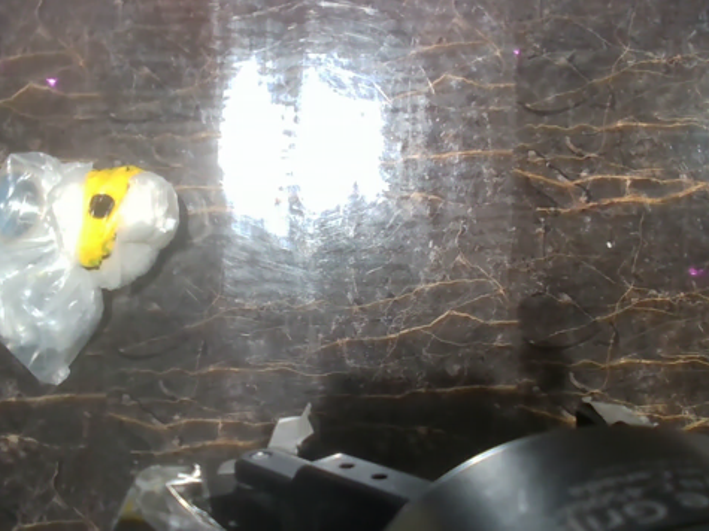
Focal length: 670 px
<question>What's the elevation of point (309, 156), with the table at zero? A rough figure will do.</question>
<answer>0 cm</answer>
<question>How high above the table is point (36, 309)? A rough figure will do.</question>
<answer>4 cm</answer>
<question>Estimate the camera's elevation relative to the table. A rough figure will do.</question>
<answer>42 cm</answer>
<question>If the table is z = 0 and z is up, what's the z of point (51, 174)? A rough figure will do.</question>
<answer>4 cm</answer>
